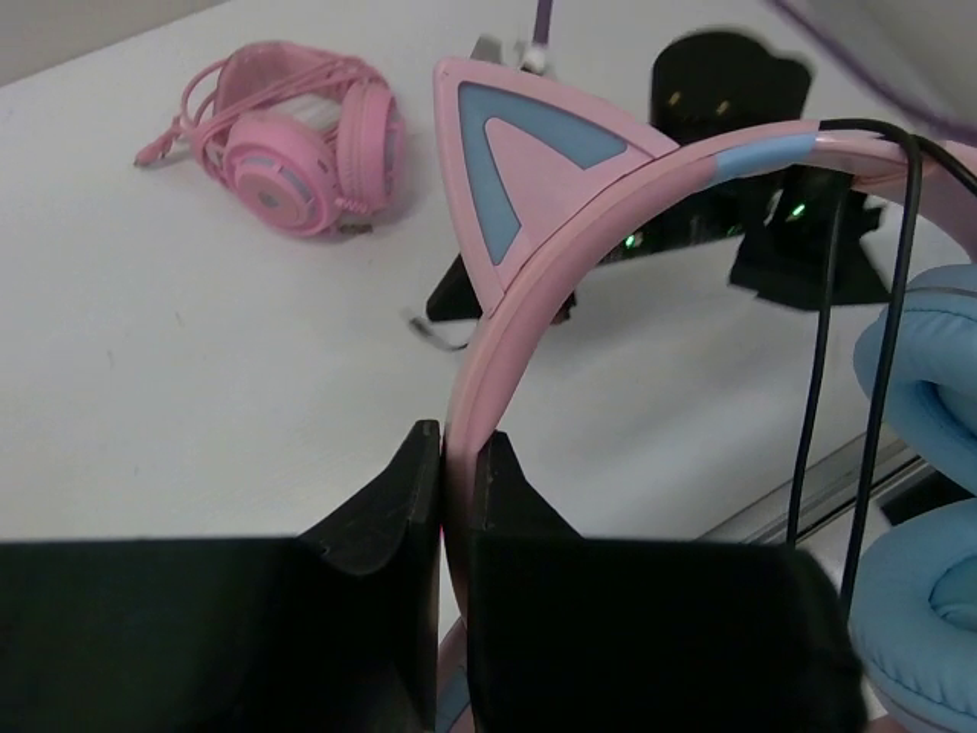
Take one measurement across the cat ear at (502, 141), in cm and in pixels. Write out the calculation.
True size ~ 3.7 cm
Edges: (437, 68), (570, 217)
Apparent size = sqrt((570 - 437)**2 + (217 - 68)**2) = 200 px
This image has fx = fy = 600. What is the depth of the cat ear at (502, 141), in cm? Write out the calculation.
Distance from the camera = focal length * true size / apparent size = 600 * 3.7 / 200 = 11.1 cm
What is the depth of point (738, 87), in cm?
26.5
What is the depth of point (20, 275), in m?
0.531
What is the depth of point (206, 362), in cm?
51.5
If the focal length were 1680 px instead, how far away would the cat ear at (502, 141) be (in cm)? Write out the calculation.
Distance from the camera = focal length * true size / apparent size = 1680 * 3.7 / 200 = 31.1 cm
